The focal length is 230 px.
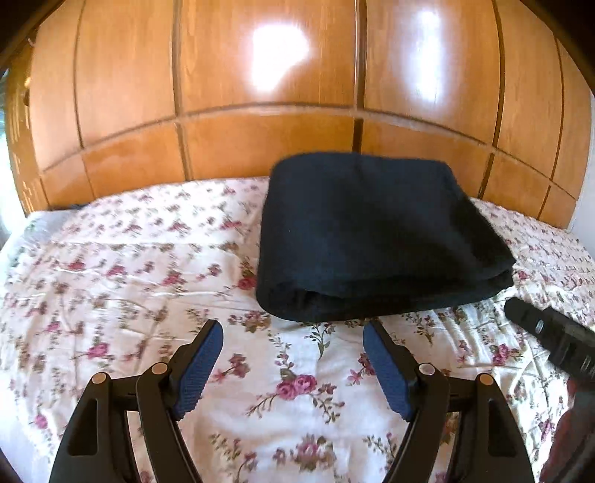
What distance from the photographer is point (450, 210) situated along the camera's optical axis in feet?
0.72

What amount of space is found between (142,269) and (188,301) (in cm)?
9.3

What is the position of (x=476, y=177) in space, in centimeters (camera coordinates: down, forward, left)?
(-21.1, 42.0, -47.6)

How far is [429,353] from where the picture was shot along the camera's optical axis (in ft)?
0.50

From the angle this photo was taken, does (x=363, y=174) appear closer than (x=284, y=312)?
No

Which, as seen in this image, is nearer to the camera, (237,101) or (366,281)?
(366,281)

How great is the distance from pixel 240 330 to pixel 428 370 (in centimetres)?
14.7

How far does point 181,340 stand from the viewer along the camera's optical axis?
0.17 meters

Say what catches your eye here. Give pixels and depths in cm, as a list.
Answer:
- glossy orange-brown wooden panel wall [260,112]: 38.8 cm
- bed [130,268]: 23.6 cm
- pants [372,238]: 18.1 cm

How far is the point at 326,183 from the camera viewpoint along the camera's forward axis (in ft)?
0.76

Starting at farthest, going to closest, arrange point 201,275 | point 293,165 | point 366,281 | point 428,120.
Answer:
point 428,120
point 293,165
point 201,275
point 366,281

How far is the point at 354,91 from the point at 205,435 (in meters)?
0.53

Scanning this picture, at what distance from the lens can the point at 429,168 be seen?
254 mm

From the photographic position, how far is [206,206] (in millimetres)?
351

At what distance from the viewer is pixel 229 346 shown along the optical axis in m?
0.17

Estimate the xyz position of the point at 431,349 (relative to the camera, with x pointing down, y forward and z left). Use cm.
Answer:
(7.5, 15.4, -11.5)

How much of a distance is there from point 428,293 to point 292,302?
0.11 metres

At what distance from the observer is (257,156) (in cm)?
44.9
